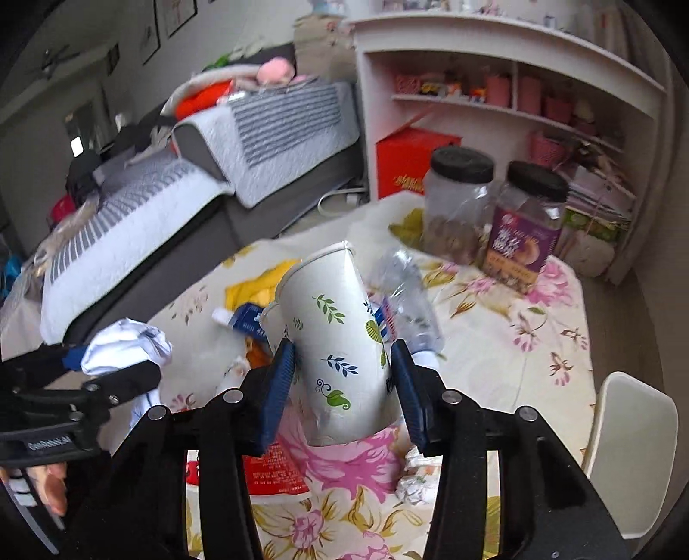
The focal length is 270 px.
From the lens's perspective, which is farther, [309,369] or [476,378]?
[476,378]

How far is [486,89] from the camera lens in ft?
2.232

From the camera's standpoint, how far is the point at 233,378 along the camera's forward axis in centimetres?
24.8

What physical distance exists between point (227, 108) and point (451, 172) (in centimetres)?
62.3

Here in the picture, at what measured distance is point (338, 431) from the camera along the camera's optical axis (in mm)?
96

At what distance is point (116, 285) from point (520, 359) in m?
0.748

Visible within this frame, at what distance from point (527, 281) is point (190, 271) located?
0.760 metres

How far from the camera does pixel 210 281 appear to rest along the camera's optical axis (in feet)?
1.381

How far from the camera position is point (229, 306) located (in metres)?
0.364

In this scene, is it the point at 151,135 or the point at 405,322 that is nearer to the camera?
the point at 405,322

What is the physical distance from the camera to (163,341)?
12.7 centimetres

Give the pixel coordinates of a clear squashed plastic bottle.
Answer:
(407, 297)

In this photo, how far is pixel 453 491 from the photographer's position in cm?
4.0

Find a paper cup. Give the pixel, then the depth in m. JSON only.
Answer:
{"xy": [340, 340], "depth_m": 0.102}

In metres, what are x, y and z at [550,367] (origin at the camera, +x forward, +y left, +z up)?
(0.235, -0.246, -0.104)

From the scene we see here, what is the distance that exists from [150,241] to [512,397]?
698 mm

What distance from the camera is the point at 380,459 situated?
0.673ft

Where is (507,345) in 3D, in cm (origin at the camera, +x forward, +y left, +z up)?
(27.0, -19.6, -7.9)

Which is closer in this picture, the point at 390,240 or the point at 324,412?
the point at 324,412
